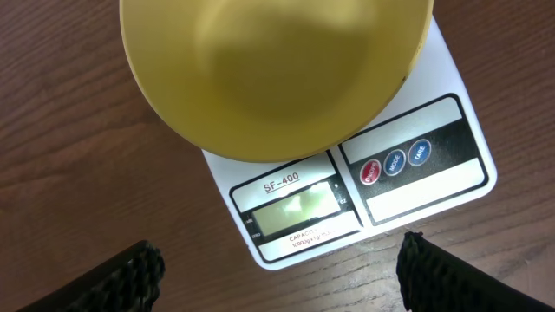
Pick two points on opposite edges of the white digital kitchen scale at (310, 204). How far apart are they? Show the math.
Physical size ≈ 15.1 cm
Opposite edges: (229, 210), (470, 102)
Apparent size = √((470 - 229)² + (210 - 102)²) = 264 px
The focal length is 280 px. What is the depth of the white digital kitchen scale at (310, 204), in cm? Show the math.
Depth = focal length × physical size / apparent size = 280 × 15.1 / 264 = 16.0 cm
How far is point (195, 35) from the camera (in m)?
0.146
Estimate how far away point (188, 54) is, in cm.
14.2
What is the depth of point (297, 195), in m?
0.171
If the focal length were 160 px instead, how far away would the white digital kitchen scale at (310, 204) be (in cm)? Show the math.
Depth = focal length × physical size / apparent size = 160 × 15.1 / 264 = 9.2 cm
